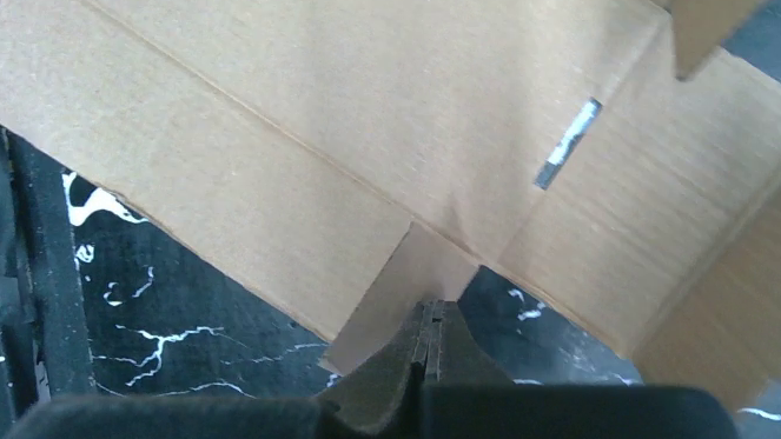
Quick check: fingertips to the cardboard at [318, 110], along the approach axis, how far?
About 5.3 centimeters.
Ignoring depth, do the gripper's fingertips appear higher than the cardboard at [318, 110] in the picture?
No.
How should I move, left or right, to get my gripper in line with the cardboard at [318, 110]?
Left.
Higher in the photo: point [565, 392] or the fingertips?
The fingertips.
